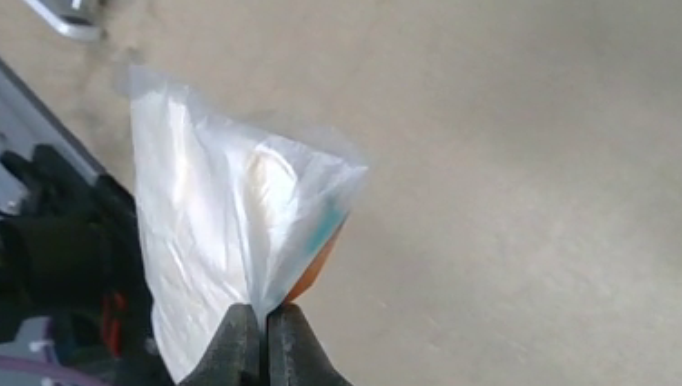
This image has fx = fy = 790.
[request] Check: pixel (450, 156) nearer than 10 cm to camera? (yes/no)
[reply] No
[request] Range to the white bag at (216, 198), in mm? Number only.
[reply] 149
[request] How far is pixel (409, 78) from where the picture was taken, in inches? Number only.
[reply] 13.6
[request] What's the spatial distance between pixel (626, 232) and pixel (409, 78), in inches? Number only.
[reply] 4.4
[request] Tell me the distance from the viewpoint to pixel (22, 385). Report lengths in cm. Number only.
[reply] 59.2
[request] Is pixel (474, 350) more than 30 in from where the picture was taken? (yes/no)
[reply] No
